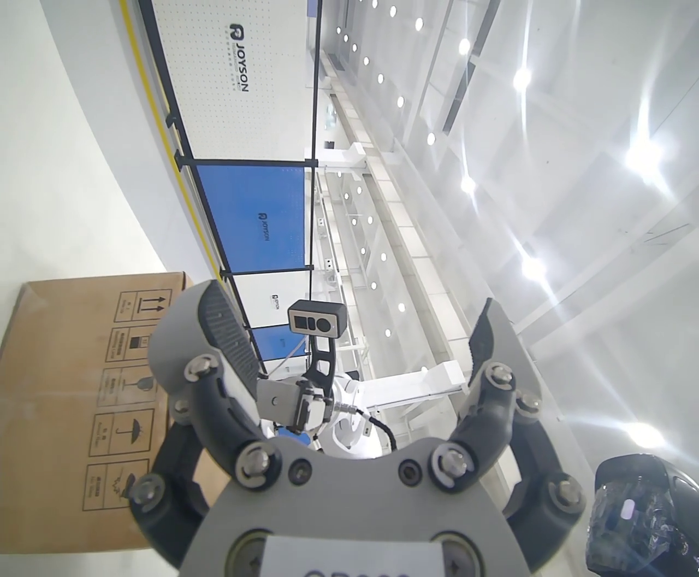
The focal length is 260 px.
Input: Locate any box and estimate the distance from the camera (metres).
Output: (82, 382), 0.2 m
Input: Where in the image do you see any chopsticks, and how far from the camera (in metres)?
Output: Not found.
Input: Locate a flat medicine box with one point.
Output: Not in the image.
